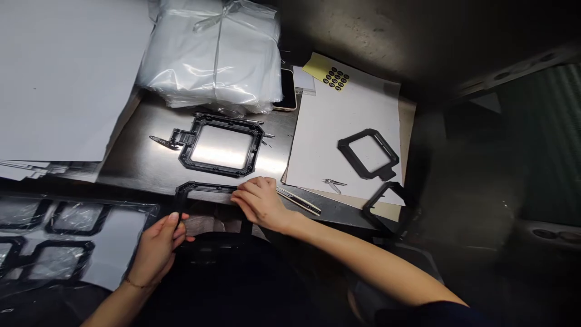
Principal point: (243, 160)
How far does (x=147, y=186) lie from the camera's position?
24.7cm

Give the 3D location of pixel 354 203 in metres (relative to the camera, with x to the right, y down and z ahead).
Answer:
(0.251, 0.130, 0.324)

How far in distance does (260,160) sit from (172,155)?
0.568ft

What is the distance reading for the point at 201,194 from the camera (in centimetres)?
26.2

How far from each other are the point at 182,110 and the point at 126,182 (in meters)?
0.20

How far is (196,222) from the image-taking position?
1.677 feet

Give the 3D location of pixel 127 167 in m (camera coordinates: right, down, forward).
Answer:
(-0.202, 0.016, 0.252)

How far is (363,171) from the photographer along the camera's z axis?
0.34 meters

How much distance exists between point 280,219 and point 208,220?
36.9cm

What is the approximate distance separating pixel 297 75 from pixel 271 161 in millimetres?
316

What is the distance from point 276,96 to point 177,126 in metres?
0.21

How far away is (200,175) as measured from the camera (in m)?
0.27

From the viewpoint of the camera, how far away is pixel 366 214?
1.066 ft

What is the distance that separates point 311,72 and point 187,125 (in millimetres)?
383

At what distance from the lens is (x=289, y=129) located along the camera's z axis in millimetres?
331

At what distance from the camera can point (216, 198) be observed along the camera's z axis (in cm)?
26.6

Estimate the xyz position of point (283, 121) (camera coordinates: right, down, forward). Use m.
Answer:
(0.095, -0.122, 0.335)

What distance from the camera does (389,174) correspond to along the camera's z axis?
0.35 m
